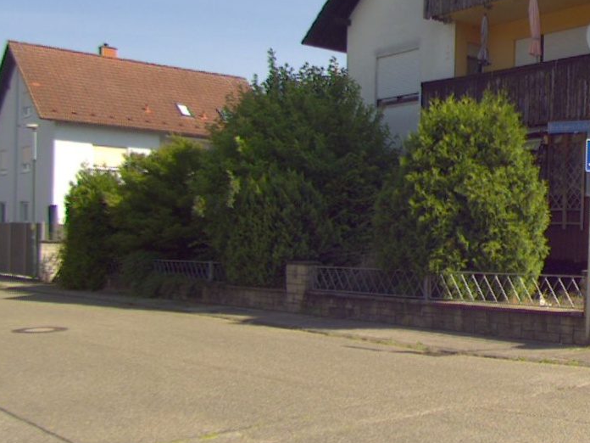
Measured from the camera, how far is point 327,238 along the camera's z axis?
18106 millimetres

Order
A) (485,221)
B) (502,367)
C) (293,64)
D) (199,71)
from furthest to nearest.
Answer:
1. (199,71)
2. (293,64)
3. (485,221)
4. (502,367)

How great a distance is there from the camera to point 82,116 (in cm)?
4484

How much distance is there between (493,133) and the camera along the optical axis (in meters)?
14.6

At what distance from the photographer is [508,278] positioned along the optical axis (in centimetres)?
1434

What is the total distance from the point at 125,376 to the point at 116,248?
52.6 ft

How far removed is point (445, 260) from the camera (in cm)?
1416

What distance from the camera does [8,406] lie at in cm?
794

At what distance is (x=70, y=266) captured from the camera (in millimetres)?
26882

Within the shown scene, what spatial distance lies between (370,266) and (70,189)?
1374cm

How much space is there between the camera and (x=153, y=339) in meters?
12.9

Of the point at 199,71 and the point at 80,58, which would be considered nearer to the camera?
the point at 80,58

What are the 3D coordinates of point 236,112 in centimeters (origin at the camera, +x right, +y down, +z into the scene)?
(-132, -252, 2120)

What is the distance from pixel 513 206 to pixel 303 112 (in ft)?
23.2

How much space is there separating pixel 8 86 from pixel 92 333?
40.1 meters

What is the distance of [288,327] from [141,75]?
38.0m

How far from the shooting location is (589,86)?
16.0 meters

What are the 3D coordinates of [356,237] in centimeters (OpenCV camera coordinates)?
(138, 33, 1900)

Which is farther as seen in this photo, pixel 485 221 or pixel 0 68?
pixel 0 68

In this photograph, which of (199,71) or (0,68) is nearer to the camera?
(0,68)

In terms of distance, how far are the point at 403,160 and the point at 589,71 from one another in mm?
4432

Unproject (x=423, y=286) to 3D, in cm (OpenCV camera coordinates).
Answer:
(222, 108, 1458)

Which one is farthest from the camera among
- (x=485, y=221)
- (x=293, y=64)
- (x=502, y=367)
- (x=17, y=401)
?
(x=293, y=64)
